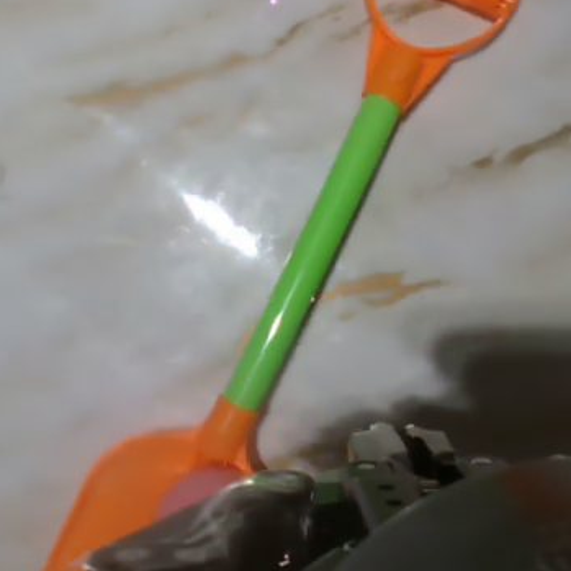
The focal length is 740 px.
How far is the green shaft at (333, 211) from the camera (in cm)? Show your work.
Physical size ≈ 16.5 cm
Edge pixels: (240, 407), (387, 99)
Apparent size = sqrt((387 - 240)^2 + (407 - 99)^2) = 341 px
Distance from the camera = focal length * physical size / apparent size = 740 * 16.5 / 341 = 35.8 cm
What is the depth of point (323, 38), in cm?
38.0
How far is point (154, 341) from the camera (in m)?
0.389
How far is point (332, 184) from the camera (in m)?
0.362
